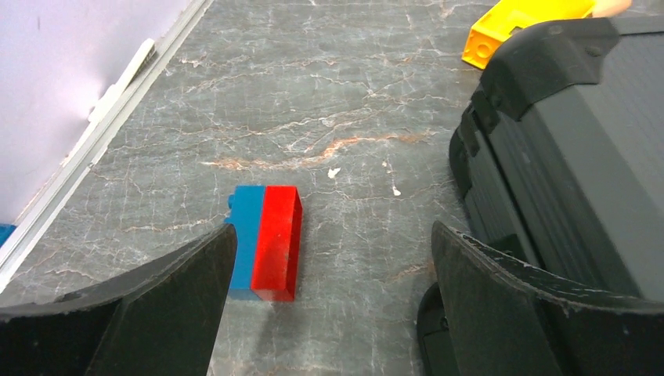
Q: At what distance from the camera does the blue-and-red brick at pixel [266, 239] appear? No need to be exact.
A: 19 cm
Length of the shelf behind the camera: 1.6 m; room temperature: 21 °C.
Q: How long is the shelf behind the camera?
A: 1.6 m
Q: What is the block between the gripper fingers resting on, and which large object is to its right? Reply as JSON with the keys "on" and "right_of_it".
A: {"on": "grey marble-patterned surface", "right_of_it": "black case"}
Q: For the log: distance between the point at [493, 225] and the blue-and-red brick at pixel [266, 239]? No need to be exact.
A: 12 cm
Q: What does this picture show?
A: A gripper's two dark fingers reach over a grey, marble-patterned surface with a small block, a large dark case and a yellow object on it.
